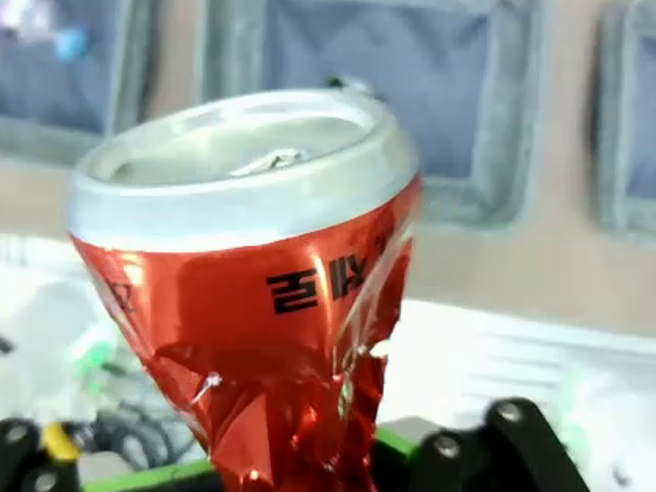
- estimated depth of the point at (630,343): 700 mm.
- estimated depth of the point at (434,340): 738 mm.
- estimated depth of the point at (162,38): 527 mm.
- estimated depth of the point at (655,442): 575 mm.
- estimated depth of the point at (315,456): 98 mm.
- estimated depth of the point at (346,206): 86 mm.
